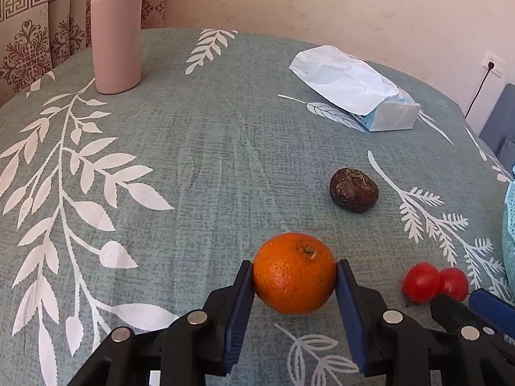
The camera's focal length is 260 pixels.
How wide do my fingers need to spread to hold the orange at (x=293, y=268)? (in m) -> 0.036 meters
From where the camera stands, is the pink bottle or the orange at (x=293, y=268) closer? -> The orange
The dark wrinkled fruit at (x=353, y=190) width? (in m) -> 0.039 meters
